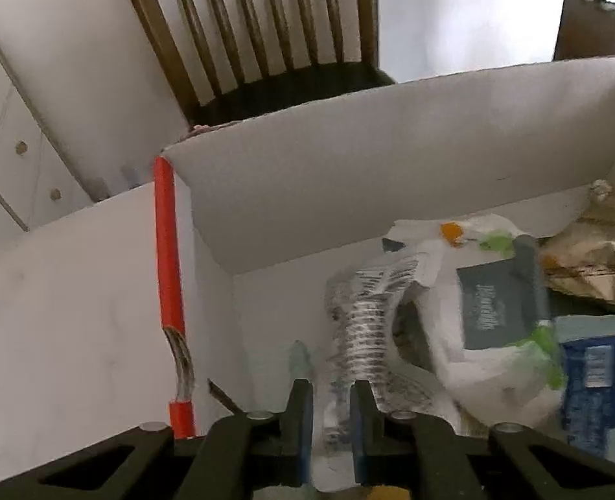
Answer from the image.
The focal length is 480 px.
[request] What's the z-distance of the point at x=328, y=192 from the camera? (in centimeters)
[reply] 25.8 cm
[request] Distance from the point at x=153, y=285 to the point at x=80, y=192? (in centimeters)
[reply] 84.4 cm
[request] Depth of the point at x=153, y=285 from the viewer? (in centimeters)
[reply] 30.7 cm
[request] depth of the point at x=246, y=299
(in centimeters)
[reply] 28.9 cm
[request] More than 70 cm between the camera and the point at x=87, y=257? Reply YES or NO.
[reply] NO
